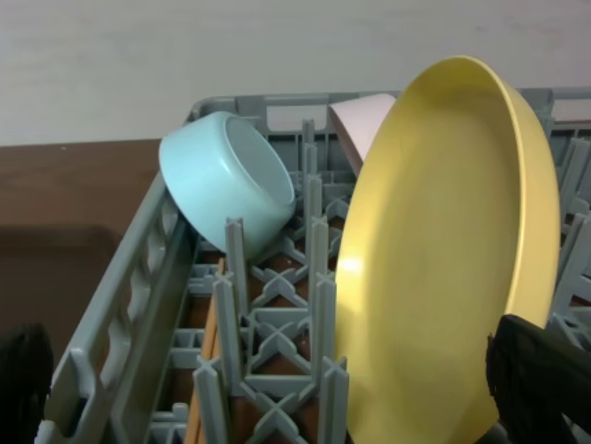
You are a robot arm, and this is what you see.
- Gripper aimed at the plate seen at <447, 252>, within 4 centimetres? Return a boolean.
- False
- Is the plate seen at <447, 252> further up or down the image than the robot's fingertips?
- Up.
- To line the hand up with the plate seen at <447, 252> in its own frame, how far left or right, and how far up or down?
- Right by 8.4 centimetres / down by 3.8 centimetres.
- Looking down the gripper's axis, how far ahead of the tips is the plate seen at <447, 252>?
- 10.4 centimetres.
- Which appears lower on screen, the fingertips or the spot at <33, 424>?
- The spot at <33, 424>.
